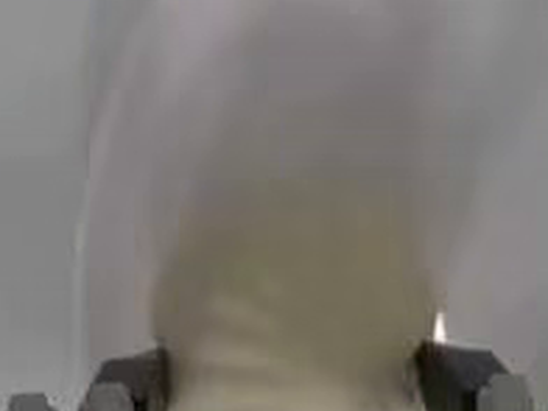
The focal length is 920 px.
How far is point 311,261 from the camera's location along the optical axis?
0.256 m

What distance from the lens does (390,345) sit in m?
0.265

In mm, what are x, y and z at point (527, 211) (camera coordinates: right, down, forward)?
(72, 1, 263)

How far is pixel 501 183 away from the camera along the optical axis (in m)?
0.262

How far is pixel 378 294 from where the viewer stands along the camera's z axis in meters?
0.260

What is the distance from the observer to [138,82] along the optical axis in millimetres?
239

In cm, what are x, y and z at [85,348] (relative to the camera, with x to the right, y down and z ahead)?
(-5.1, 3.8, 25.0)

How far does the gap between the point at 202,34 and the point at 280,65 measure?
2.4 cm

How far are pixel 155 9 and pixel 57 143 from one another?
0.056 m

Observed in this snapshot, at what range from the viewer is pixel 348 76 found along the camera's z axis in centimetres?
25.4

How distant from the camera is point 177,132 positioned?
0.245 metres

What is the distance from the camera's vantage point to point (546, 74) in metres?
0.258

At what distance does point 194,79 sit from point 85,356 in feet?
0.263

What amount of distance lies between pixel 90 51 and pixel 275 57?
56mm

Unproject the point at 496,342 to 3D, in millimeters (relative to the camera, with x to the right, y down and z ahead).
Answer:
(64, 39, 267)

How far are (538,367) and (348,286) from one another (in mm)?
62

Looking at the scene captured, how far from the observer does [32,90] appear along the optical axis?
266mm

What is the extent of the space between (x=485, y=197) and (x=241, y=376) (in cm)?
8.7
